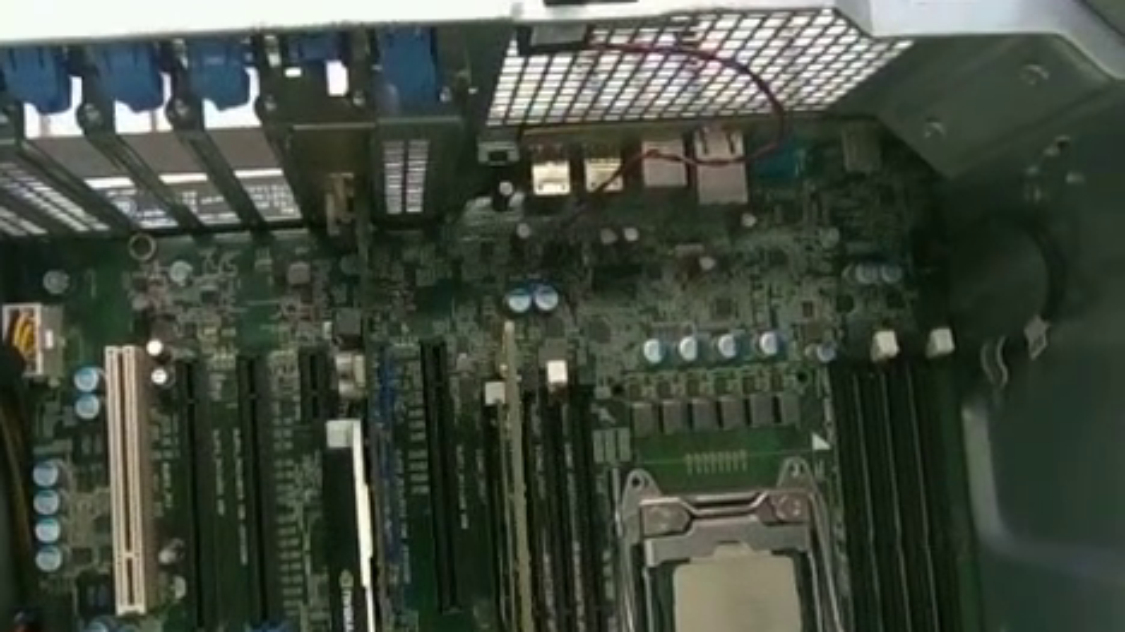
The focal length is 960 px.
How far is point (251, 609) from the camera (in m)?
0.31
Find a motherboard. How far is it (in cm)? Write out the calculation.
Location: (590, 445)
Edges: (36, 557), (953, 474)
Size in pixels = √((953 - 36)² + (557 - 474)²) = 921 px
Physical size ≈ 31.2 cm
Depth = focal length · physical size / size in pixels = 960 · 31.2 / 921 = 32.5 cm
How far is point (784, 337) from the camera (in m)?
0.34
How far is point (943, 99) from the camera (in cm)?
26.7
